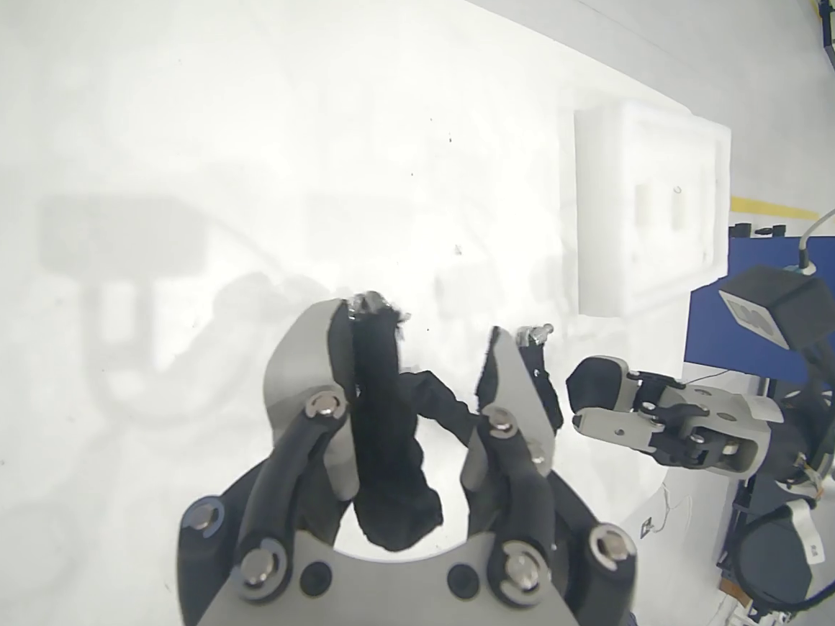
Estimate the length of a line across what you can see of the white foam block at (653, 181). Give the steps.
True size ≈ 20.0 cm
Edge pixels: (652, 105), (656, 305)
Apparent size = √((656 - 652)² + (305 - 105)²) = 200 px
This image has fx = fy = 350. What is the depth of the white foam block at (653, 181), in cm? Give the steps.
Depth = focal length · true size / apparent size = 350 · 20.0 / 200 = 35.0 cm
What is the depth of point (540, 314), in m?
0.333
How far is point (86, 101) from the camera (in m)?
0.145
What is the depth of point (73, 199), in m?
0.149
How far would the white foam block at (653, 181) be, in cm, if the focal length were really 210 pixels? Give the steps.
Depth = focal length · true size / apparent size = 210 · 20.0 / 200 = 21.0 cm
